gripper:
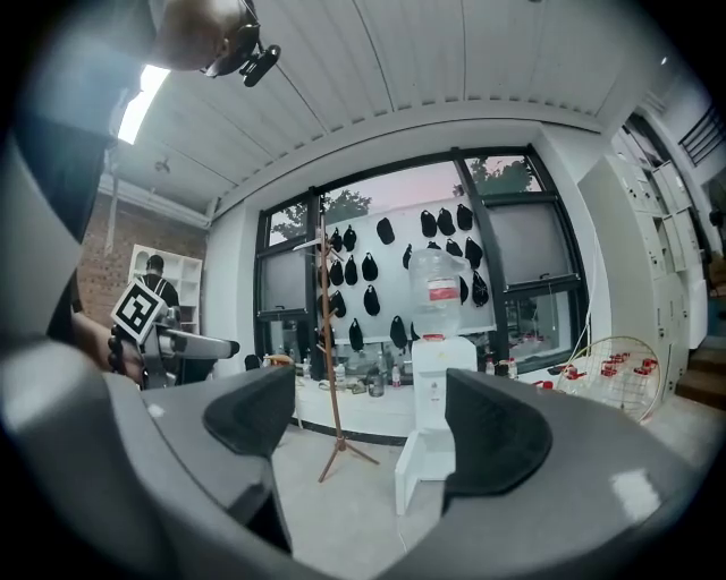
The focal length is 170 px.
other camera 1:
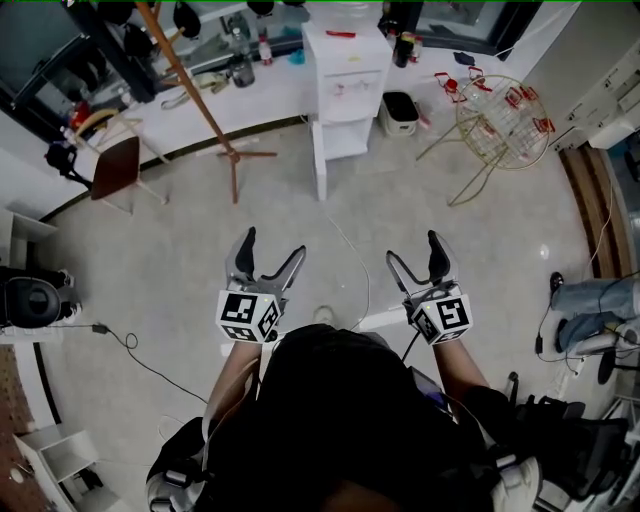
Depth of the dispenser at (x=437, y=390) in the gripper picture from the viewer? 2.4 ft
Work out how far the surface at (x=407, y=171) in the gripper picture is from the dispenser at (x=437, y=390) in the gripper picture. 6.5 ft
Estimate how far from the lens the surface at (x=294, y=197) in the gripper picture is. 6.7 ft
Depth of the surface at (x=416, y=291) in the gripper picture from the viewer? 2.8 ft
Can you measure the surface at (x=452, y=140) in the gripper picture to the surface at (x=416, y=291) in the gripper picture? 5.5 ft
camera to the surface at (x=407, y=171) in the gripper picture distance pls 5.4 ft
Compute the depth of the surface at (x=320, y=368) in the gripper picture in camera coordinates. 5.2 ft
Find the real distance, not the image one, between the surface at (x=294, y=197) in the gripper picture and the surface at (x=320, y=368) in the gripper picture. 7.0 ft
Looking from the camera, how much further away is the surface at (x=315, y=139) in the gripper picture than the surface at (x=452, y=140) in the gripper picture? 0.7 ft
